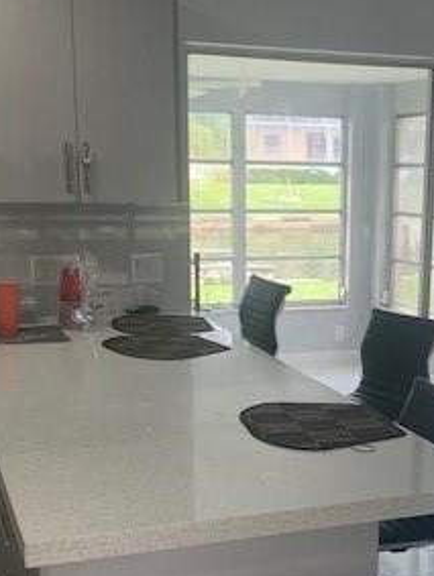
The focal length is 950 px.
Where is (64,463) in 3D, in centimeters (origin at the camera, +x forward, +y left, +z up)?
(193, 31, -35)

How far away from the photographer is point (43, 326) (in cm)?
382

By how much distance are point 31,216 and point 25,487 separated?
2343 millimetres

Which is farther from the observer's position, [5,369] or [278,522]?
[5,369]

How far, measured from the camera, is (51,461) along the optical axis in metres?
1.94

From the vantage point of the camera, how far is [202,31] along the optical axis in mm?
4078

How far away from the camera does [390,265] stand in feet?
16.0

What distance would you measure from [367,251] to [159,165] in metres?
1.48

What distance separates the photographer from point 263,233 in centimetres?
460

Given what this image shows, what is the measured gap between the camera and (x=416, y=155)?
15.5 feet

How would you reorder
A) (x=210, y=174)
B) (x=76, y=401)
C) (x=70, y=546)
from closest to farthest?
1. (x=70, y=546)
2. (x=76, y=401)
3. (x=210, y=174)

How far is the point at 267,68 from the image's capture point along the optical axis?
4.38 meters

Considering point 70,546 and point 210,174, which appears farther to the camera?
point 210,174

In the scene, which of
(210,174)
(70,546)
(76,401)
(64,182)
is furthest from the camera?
(210,174)

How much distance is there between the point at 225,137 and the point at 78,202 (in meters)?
0.98

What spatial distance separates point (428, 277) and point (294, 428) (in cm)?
279

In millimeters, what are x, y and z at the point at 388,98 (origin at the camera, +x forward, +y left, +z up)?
(4740, -842, 923)

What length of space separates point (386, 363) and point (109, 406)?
47.5 inches

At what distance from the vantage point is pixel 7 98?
3.59m

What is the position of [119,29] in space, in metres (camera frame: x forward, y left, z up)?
(3.68, 0.35, 0.94)

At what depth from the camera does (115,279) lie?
4.12m

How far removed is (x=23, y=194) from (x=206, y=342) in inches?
35.6

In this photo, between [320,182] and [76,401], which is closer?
[76,401]
